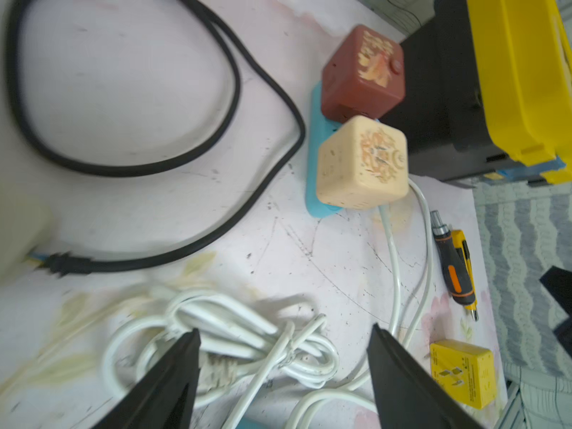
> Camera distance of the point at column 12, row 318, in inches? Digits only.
5.1
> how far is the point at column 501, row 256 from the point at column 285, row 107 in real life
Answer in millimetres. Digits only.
640
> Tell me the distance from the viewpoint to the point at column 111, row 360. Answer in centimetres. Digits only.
14.8
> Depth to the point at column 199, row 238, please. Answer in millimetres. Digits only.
188
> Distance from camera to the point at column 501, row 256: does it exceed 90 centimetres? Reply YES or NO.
NO
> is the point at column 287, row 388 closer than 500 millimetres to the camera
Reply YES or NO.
YES
